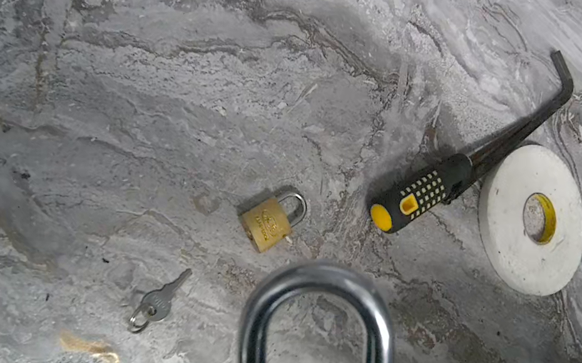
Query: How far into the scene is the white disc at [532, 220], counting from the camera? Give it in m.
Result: 0.345 meters
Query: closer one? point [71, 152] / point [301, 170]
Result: point [71, 152]
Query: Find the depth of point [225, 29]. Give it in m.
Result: 0.270 meters
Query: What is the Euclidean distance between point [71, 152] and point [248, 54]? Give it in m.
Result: 0.116 meters
